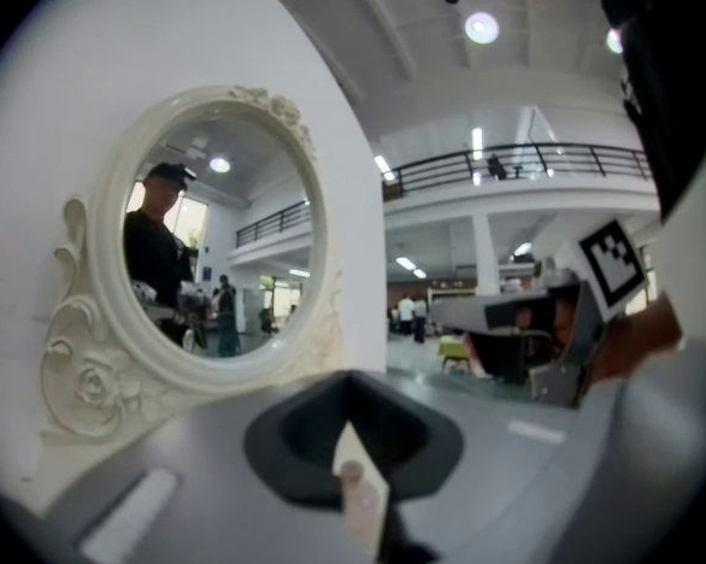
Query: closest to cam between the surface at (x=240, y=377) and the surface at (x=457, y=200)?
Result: the surface at (x=240, y=377)
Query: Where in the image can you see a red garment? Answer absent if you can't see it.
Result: absent
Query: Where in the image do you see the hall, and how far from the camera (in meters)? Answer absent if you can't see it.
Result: (x=477, y=322), 0.13 m
